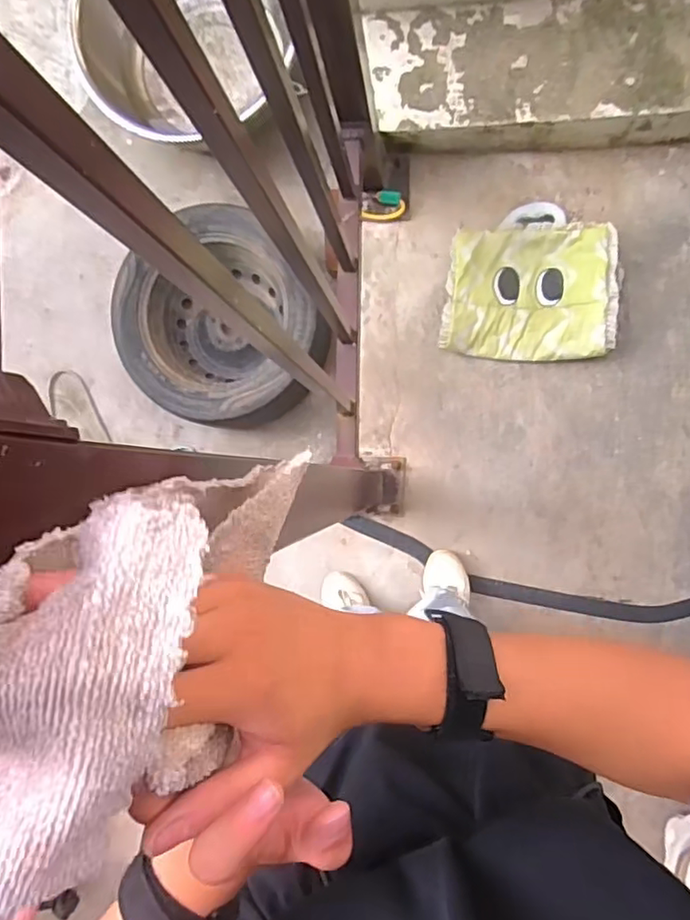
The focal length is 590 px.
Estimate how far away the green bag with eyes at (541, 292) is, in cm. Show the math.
Endpoints: (445, 291), (620, 291)
True size ≈ 39.0 cm
Apparent size = 620 − 445 = 175 px
Distance from the camera = focal length × true size / apparent size = 590 × 39.0 / 175 = 131.5 cm
